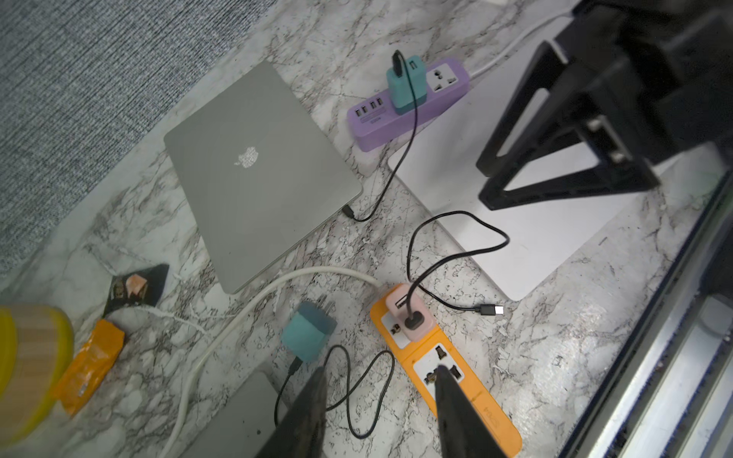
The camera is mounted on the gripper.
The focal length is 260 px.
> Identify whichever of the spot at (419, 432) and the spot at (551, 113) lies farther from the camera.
The spot at (551, 113).
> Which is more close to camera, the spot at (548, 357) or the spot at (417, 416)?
The spot at (417, 416).
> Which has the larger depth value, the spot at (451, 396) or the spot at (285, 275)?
The spot at (285, 275).
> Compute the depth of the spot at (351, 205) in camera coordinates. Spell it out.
Thirty-two centimetres.
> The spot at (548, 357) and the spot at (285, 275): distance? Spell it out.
Twenty-eight centimetres.
